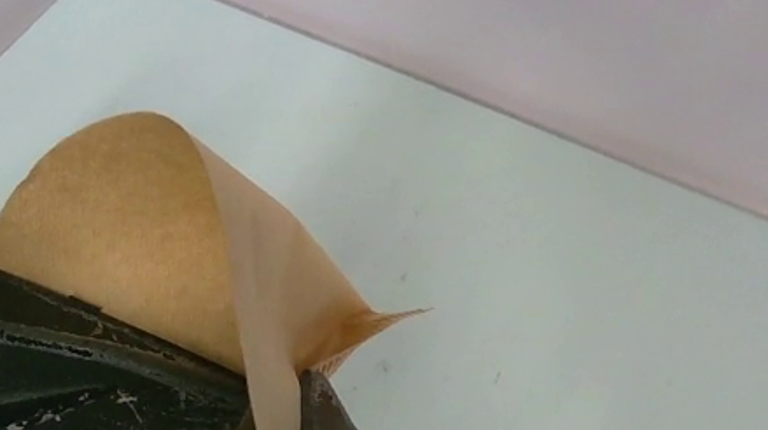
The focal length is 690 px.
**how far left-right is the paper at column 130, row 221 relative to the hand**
left 1.2 in

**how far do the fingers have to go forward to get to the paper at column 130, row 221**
0.4 in

